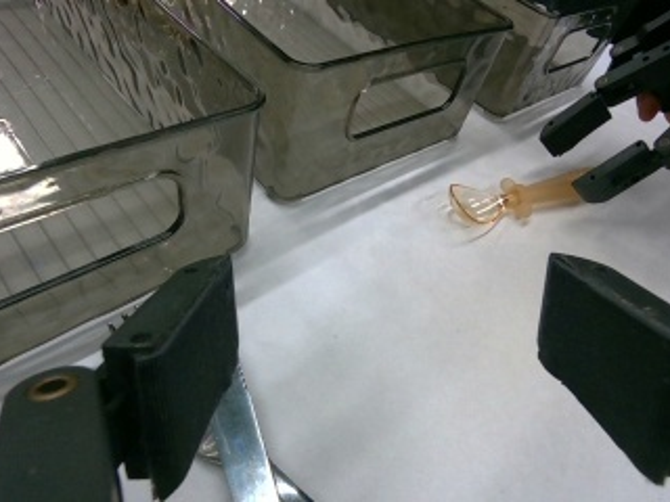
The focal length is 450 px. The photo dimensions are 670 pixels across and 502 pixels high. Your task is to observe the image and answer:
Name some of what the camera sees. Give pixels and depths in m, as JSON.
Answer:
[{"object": "metal utensil", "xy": [243, 448], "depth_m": 0.148}]

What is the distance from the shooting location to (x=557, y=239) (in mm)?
255

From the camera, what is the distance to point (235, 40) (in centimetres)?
19.4

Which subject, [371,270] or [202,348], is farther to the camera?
[371,270]

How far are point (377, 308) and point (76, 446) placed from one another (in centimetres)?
15.6

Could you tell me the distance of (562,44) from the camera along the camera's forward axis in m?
0.304

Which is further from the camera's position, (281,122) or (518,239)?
(518,239)

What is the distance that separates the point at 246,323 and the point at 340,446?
0.196ft

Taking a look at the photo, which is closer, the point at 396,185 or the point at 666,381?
the point at 666,381

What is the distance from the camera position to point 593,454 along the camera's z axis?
17.5cm

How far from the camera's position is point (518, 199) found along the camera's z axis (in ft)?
0.850

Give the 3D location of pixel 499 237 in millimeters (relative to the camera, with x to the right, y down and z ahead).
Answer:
(91, -8, 246)

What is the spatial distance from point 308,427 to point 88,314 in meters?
0.088

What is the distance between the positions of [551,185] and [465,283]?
0.351 ft

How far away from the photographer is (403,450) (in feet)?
0.533

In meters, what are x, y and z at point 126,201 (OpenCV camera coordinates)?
(-0.094, -0.022, 0.208)

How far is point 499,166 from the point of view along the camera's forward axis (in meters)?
0.290

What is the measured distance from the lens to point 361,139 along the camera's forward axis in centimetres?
22.6
